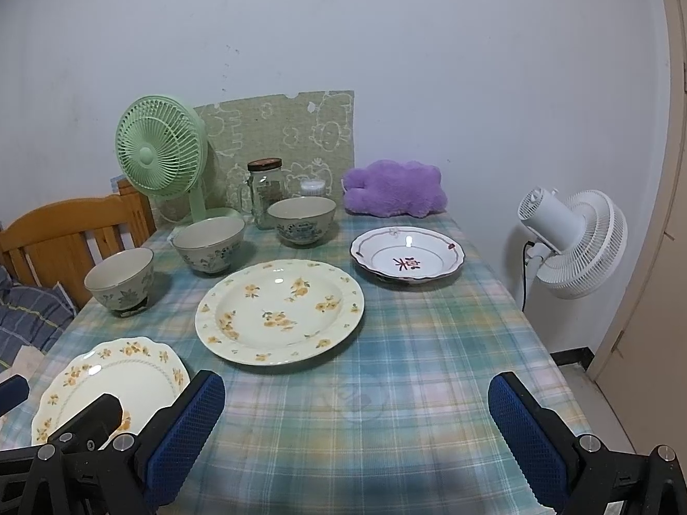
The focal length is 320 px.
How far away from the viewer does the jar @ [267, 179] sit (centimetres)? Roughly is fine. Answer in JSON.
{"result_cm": 60}
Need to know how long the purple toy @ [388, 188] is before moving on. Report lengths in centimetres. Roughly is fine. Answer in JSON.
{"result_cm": 22}
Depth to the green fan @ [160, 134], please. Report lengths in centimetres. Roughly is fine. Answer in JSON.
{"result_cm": 44}
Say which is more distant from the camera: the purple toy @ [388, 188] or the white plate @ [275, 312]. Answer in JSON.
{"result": "purple toy"}
